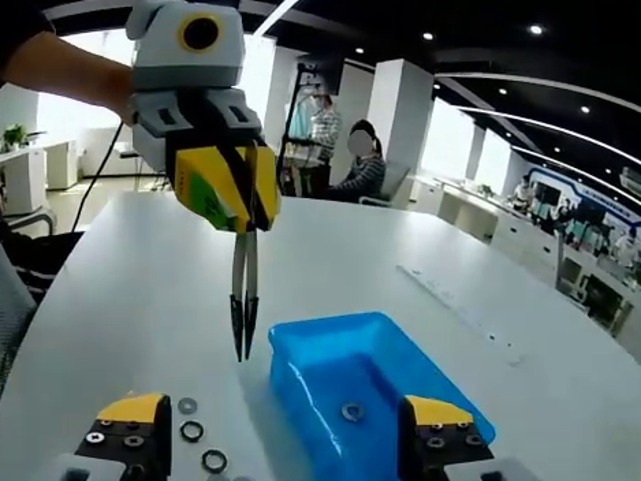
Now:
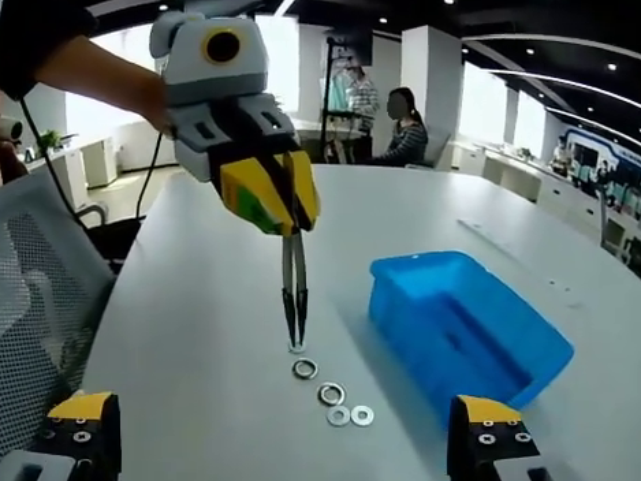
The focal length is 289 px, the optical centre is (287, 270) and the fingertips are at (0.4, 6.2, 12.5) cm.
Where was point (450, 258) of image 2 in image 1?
[368, 320]
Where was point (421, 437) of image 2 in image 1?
out of view
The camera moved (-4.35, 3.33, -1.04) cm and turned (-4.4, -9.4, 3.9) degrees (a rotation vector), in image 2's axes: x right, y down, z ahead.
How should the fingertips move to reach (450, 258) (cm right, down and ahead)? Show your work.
Match in image 1: (368, 320)
Lens distortion: too large to triangulate
Depth by eye ≈ 26.4 cm
Right of the camera ≈ 16.7 cm
Down from the camera ≈ -1.1 cm
Offset = (right, down, depth) - fingertips = (16.7, -1.1, 26.4) - (0.4, 6.2, 12.5) = (16.3, -7.3, 13.9) cm
Between the fingers? no
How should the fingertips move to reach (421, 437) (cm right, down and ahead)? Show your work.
Match in image 1: out of view, so can't triangulate
Depth by eye ≈ 15.1 cm
Right of the camera ≈ 8.8 cm
Down from the camera ≈ 11.0 cm
Offset = (right, down, depth) - fingertips = (8.8, 11.0, 15.1) - (0.4, 6.2, 12.5) = (8.4, 4.8, 2.6) cm
Between the fingers? no
